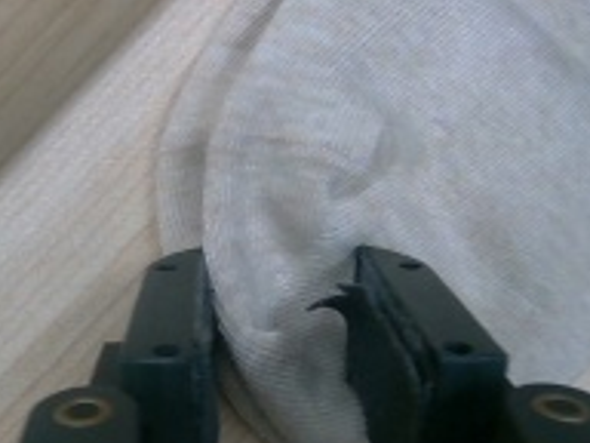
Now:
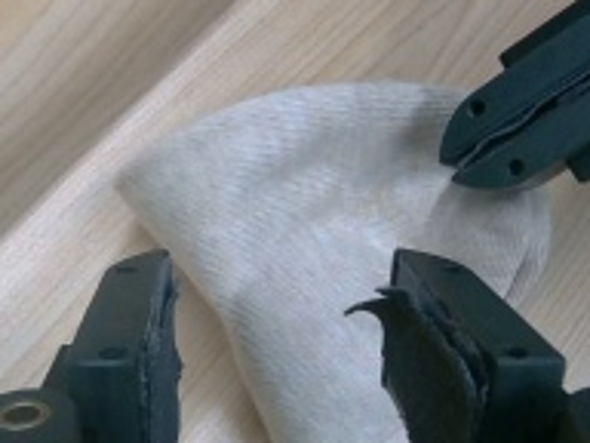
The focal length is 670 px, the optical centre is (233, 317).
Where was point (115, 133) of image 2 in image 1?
out of view
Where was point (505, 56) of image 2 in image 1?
moved
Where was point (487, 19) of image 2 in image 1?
out of view
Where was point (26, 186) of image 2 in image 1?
out of view
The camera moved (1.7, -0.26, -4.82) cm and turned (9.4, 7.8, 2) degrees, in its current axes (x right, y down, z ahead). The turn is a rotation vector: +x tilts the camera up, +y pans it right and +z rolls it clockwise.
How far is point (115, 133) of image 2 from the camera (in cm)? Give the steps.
In image 1: out of view, so can't triangulate
Depth: about 17.2 cm
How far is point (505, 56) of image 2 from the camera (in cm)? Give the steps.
In image 1: it moved, so can't triangulate
Depth: about 12.8 cm
